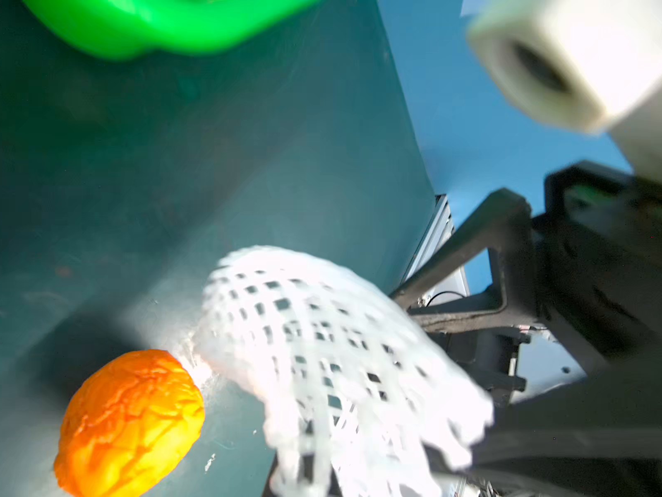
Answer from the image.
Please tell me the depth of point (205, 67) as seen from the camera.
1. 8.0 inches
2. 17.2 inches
1
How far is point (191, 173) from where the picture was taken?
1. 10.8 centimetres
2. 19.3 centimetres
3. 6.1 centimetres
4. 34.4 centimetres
2
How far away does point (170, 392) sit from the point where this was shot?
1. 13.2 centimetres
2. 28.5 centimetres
1
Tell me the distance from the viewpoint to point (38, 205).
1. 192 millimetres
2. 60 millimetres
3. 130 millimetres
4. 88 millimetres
3
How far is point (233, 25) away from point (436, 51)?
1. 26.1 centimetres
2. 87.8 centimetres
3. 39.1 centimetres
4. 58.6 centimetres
3
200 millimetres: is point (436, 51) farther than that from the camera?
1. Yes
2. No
1
